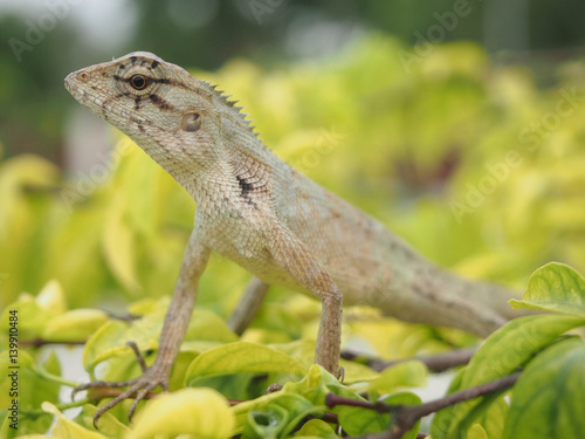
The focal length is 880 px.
What's the camera depth reading for the green leaf seen at (242, 361) (centimetres)? Format: JSON Answer: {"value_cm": 13.7}
